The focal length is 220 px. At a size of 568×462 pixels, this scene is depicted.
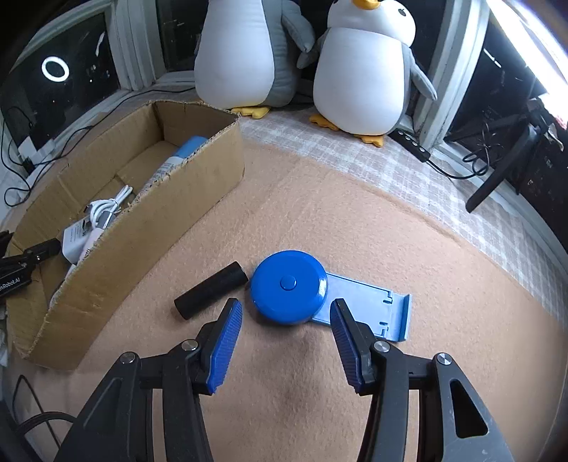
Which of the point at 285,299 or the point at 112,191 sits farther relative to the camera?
the point at 112,191

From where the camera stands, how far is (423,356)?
125 millimetres

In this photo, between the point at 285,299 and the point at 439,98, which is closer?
the point at 285,299

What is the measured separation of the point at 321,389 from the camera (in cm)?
11.7

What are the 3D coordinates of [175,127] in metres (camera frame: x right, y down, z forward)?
(-0.129, -0.142, 0.208)

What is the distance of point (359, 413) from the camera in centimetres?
10.8

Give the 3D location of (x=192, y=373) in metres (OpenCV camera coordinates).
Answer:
(-0.032, 0.044, 0.063)

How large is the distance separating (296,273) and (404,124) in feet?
1.01

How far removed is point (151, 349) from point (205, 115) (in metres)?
0.20

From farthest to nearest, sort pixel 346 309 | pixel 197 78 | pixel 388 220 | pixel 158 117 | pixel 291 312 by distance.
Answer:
1. pixel 197 78
2. pixel 158 117
3. pixel 388 220
4. pixel 291 312
5. pixel 346 309

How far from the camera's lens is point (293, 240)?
0.17 m

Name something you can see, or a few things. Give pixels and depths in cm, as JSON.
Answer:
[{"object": "black cylinder", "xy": [211, 290], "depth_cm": 13.4}, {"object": "light-blue flat plastic stand", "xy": [369, 301], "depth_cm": 14.3}, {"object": "tan felt mat", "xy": [355, 227], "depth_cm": 17.9}, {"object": "round blue plastic disc", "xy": [288, 286], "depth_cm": 13.5}]

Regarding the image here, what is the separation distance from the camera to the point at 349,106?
0.689 feet

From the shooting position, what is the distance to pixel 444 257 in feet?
0.55

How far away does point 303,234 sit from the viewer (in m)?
0.17

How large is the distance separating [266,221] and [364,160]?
0.470 ft

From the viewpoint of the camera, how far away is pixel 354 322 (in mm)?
89

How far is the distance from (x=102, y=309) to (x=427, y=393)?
19.6 cm
